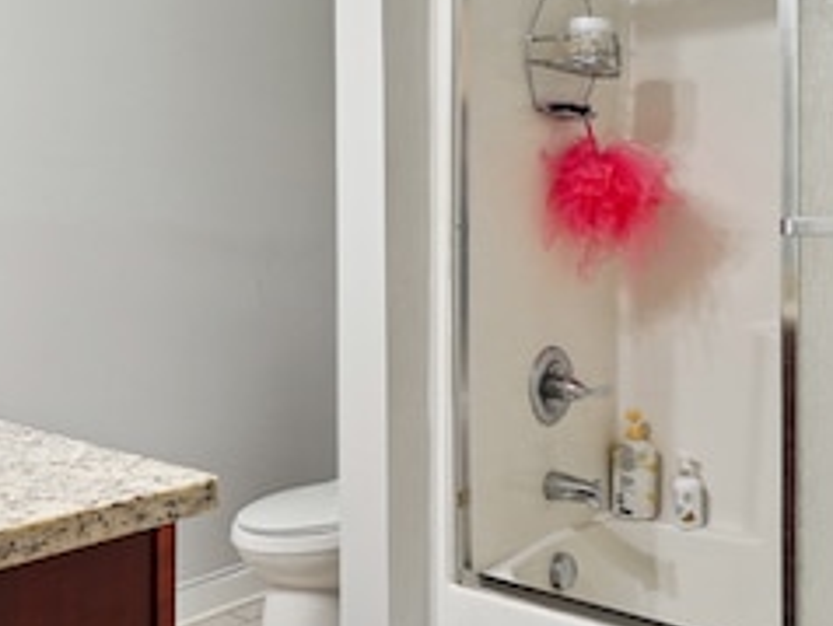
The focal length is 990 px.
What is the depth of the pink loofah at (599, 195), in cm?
221.9
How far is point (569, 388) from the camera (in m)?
2.166
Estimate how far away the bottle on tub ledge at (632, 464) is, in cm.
229.7
